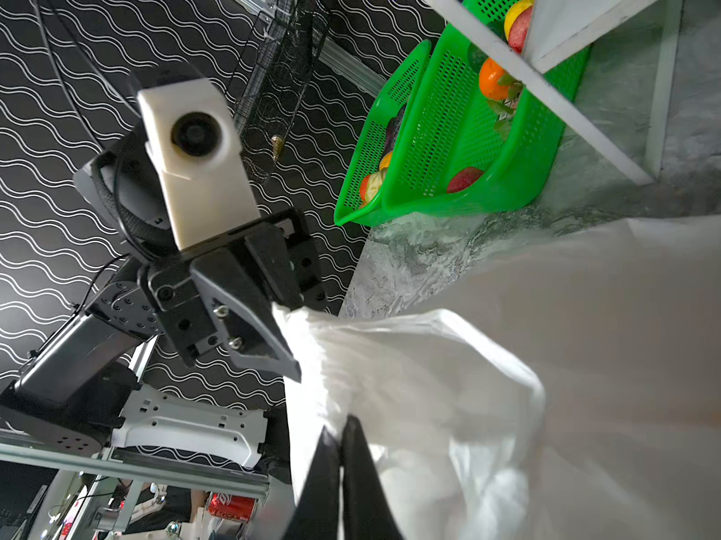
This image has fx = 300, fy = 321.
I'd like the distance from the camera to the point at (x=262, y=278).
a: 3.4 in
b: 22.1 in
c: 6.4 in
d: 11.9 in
c
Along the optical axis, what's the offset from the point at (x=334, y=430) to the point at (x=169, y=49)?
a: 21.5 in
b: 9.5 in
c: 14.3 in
a
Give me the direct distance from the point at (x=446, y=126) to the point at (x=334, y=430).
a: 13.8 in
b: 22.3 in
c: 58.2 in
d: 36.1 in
b
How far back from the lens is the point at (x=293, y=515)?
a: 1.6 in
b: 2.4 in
b
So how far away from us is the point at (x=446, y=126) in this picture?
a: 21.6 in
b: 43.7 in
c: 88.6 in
a
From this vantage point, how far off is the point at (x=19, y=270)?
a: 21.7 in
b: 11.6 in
a
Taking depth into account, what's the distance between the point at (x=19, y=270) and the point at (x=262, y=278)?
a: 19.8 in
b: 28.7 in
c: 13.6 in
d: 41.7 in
b
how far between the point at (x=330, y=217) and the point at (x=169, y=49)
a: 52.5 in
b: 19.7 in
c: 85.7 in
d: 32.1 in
b
